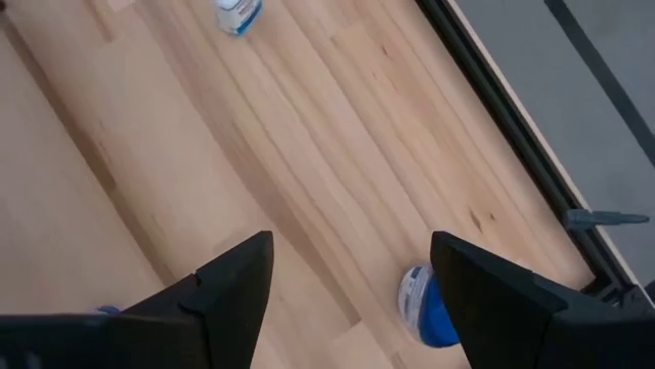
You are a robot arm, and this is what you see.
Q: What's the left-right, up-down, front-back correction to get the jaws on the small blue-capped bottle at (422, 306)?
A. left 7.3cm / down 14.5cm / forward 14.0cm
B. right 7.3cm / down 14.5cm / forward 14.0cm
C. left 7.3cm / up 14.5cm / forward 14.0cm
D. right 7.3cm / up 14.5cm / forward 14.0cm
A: B
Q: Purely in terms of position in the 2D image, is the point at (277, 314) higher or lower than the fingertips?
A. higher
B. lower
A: B
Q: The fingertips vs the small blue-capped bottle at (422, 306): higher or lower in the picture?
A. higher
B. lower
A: A
